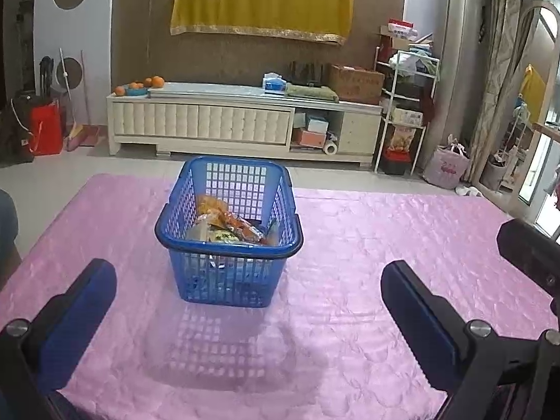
Pushing the blue plastic basket at 229,265 to the pink quilted cloth at 395,235 moves it, in depth from the camera, farther
In this picture, the pink quilted cloth at 395,235 is positioned, with respect to the blue plastic basket at 229,265, to the right.
Taking the snack packets as reference, the pink quilted cloth at 395,235 appears on the right side in the photo.
